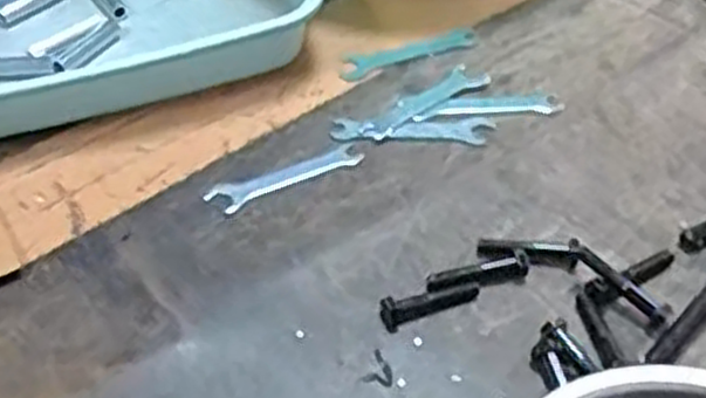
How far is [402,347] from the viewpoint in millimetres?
540

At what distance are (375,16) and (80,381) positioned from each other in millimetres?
393

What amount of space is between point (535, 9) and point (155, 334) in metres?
0.427

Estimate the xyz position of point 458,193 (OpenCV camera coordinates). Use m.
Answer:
(0.070, -0.004, 0.626)

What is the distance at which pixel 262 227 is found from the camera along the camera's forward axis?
60.5cm

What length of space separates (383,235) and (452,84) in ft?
0.526

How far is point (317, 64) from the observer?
2.365ft

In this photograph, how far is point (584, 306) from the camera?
55.8 cm

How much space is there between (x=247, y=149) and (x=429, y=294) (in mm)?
184

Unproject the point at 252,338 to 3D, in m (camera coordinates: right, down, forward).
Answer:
(-0.060, 0.083, 0.538)

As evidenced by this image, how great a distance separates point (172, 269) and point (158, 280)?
1.3cm

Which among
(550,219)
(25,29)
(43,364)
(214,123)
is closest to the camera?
(43,364)

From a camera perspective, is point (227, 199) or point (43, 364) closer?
point (43, 364)

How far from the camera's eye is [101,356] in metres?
0.531

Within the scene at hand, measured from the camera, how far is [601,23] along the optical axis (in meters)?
0.755

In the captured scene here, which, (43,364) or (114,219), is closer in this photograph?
(43,364)

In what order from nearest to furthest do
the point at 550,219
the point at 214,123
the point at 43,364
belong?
the point at 43,364
the point at 550,219
the point at 214,123

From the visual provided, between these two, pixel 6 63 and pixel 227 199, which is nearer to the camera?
pixel 227 199

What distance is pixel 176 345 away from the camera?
1.751 feet

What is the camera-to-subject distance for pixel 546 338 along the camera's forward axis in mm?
533

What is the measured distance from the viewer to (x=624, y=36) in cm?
74.4

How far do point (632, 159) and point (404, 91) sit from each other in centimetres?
16.8

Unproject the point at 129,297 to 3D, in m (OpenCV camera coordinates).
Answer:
(-0.141, 0.063, 0.561)
